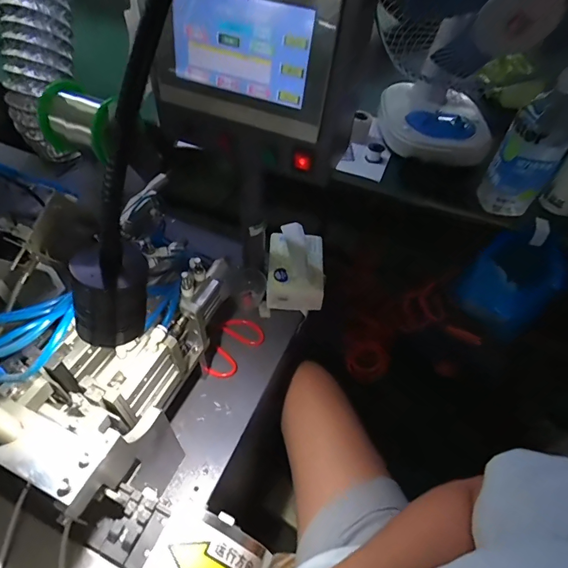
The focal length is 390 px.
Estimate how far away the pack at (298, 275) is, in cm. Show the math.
Edges: (298, 223), (292, 311)
Physical size ≈ 14.9 cm
Size in pixels = √((298 - 292)² + (311 - 223)²) = 88 px
Distance = focal length · physical size / size in pixels = 390 · 14.9 / 88 = 66.0 cm
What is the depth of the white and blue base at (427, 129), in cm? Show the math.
Edges: (376, 115), (492, 138)
Physical size ≈ 21.3 cm
Size in pixels = √((492 - 376)² + (138 - 115)²) = 118 px
Distance = focal length · physical size / size in pixels = 390 · 21.3 / 118 = 70.4 cm
